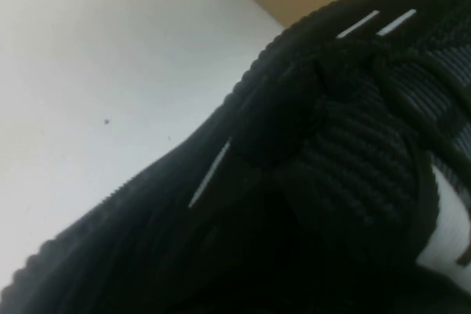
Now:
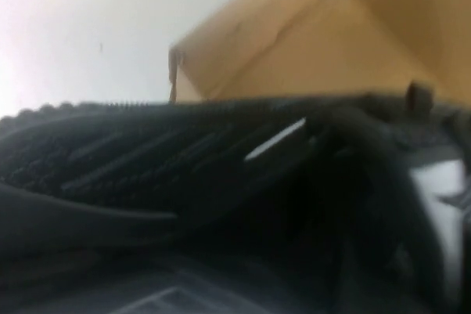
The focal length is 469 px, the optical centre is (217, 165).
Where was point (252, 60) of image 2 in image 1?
out of view
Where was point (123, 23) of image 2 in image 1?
out of view
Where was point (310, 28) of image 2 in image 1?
out of view
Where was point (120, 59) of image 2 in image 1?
out of view
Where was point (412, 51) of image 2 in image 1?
out of view
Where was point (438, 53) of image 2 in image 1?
out of view
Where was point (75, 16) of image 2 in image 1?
out of view
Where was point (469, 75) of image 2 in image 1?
out of view
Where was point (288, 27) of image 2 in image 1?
out of view
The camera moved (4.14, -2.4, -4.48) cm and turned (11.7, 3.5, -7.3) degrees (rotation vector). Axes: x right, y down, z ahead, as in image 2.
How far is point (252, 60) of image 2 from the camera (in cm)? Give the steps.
Match in image 1: out of view, so can't triangulate
Depth by eye ≈ 41.4 cm
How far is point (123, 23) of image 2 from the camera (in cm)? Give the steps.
Match in image 1: out of view, so can't triangulate
Depth by eye ≈ 42.8 cm
